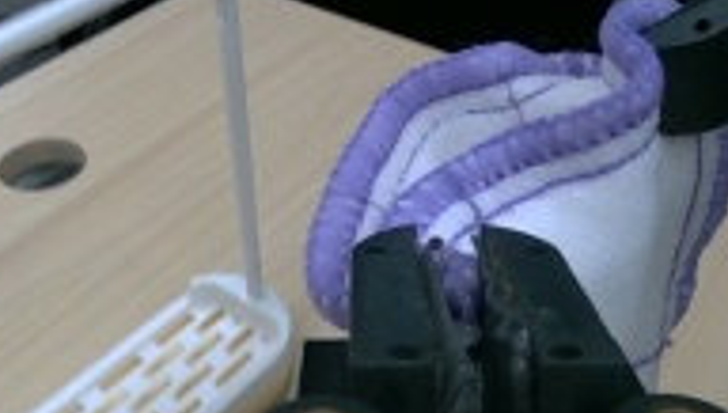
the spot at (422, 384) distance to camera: 2.9 in
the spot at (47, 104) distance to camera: 20.6 in
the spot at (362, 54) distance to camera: 23.1 in
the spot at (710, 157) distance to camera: 6.0 in
